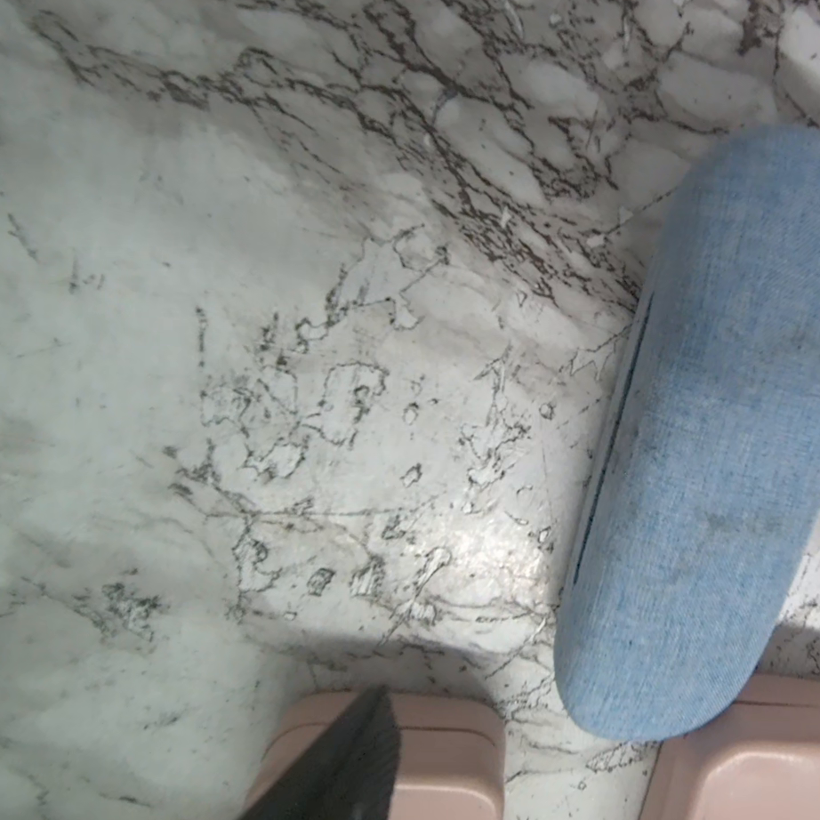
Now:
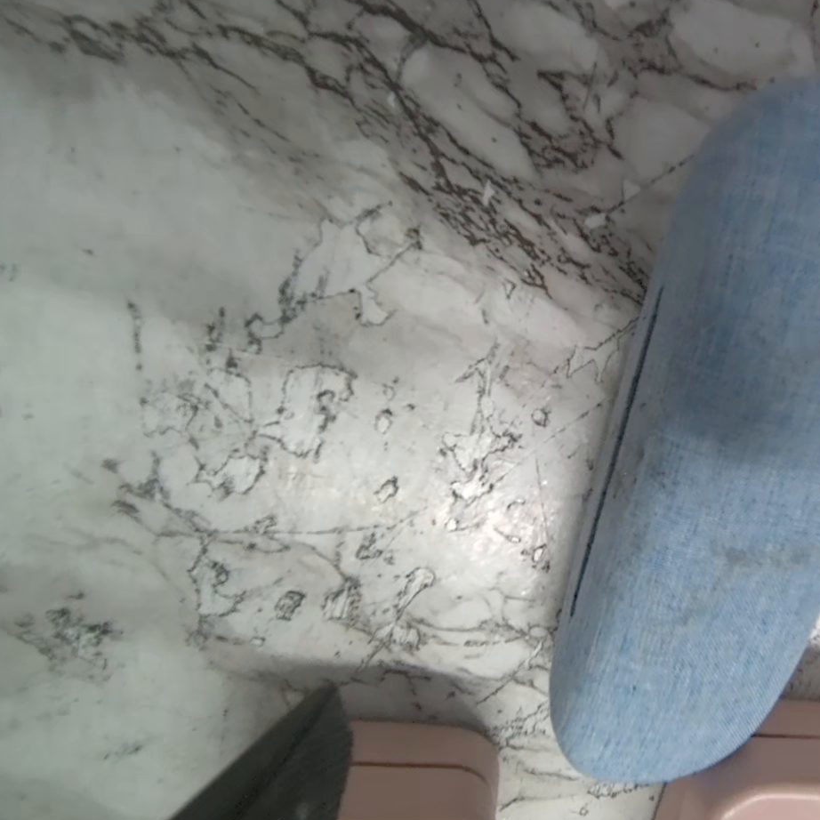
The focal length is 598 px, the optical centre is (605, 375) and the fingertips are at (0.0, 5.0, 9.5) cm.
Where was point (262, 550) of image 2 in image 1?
[299, 530]
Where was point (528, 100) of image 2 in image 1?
[540, 140]
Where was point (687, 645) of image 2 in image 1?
[676, 603]
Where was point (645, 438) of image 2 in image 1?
[639, 419]
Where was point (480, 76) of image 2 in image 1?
[501, 121]
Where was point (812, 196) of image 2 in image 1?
[773, 218]
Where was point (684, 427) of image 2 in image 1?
[672, 408]
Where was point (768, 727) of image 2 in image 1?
[750, 695]
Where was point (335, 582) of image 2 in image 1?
[362, 561]
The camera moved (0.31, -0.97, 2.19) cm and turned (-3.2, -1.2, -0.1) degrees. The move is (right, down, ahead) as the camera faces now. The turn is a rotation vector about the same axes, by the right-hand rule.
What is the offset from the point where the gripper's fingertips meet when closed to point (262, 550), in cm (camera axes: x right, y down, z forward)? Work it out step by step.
Match in image 1: (299, 530)
Lens distortion: small
With the camera's turn undone = (299, 530) rotated by (3.2, 1.2, 0.1) degrees = (318, 493)
Shift in y = 493 − 550 = -57 px
Pixels from centre = 493 − 375 = 118 px
Depth = (focal length × move down − pixels from centre × move ahead) / shift = (598 × (-0.97) − 118 × 2.19) / (-57) = (-580.06 − 258.42) / (-57) = -838.48 / (-57) = 14.7 cm
Right of the camera ≈ -8.5 cm
Down from the camera ≈ 4.1 cm
Offset = (right, down, depth) − fingertips = (-8.5, 4.1, 14.7) − (0.0, 5.0, 9.5) = (-8.5, -0.9, 5.2) cm
Between the fingers? no
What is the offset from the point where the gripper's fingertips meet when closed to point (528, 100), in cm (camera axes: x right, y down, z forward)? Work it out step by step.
Match in image 1: (540, 140)
Lens distortion: small
With the camera's turn undone = (540, 140) rotated by (3.2, 1.2, 0.1) degrees = (552, 101)
Shift in x = 552 − 528 = 24 px
Pixels from centre = 552 − 605 = -53 px
Depth = (focal length × move right − pixels from centre × move ahead) / shift = (598 × 0.31 − (-53) × 2.19) / 24 = (185.38 − (-116.07)) / 24 = 301.45 / 24 = 12.6 cm
Right of the camera ≈ -1.6 cm
Down from the camera ≈ -5.4 cm
Offset = (right, down, depth) − fingertips = (-1.6, -5.4, 12.6) − (0.0, 5.0, 9.5) = (-1.6, -10.4, 3.1) cm
Between the fingers? no
